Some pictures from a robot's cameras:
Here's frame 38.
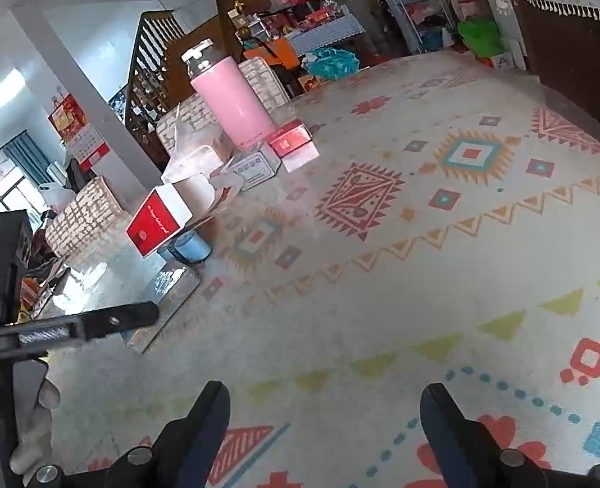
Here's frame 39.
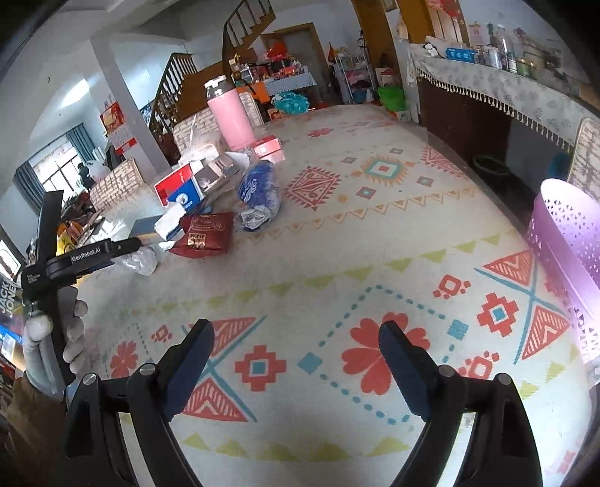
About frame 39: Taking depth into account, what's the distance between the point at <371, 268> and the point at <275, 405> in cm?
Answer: 11.9 centimetres.
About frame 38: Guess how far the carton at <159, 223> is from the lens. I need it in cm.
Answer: 33.3 centimetres.
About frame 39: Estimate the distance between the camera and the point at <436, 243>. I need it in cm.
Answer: 16.3 centimetres.
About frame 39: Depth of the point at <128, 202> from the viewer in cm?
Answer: 61.3 centimetres.
